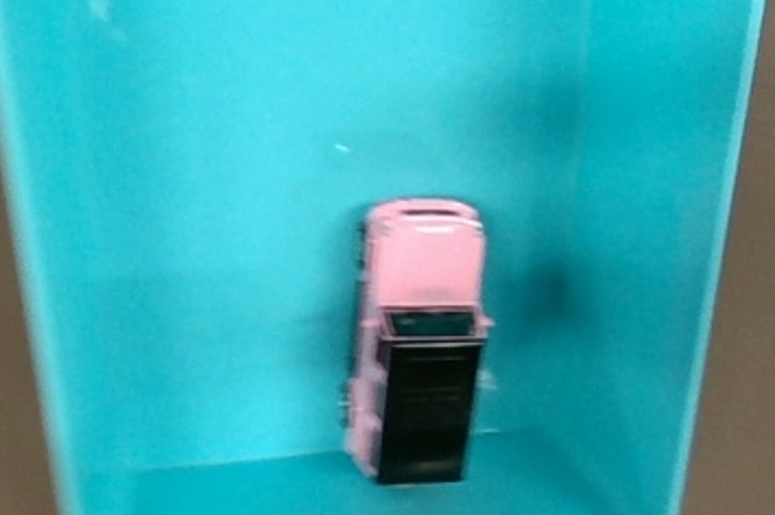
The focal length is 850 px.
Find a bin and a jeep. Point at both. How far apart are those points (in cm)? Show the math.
Bin: at (199, 265), depth ≈ 38.2 cm
Jeep: at (418, 341), depth ≈ 36.0 cm
Gap across the image ≈ 10.1 cm
Depth gap = 38.2 - 36.0 = 2.2 cm
Straight-line distance = √(gap across the image² + depth gap²) = √(10.1² + 2.2²) = 10.3 cm
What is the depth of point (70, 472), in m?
0.31
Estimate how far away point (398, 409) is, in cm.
37.2
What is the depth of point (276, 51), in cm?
34.9
